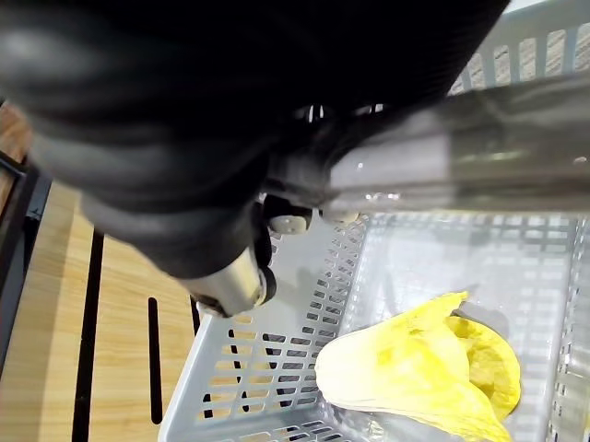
Operator: How far does point <492, 334> lie from the point of view of this shot? Tell me briefly.
Robot: I'd say 10.0 inches.
Operator: whats closer to the camera point <552, 400> or point <408, 273>
Tell me briefly.
Robot: point <552, 400>
Operator: Distance of point <178, 215> from the lens? Tell me briefly.
Robot: Maybe 2.4 inches.
Operator: How far from point <165, 238> is point <492, 334>? Tell me briefly.
Robot: It comes to 11.9 inches.
Operator: How far apart are point <535, 378> and point <178, 215> in real space, point to point? Tell me briefly.
Robot: ~12.7 inches
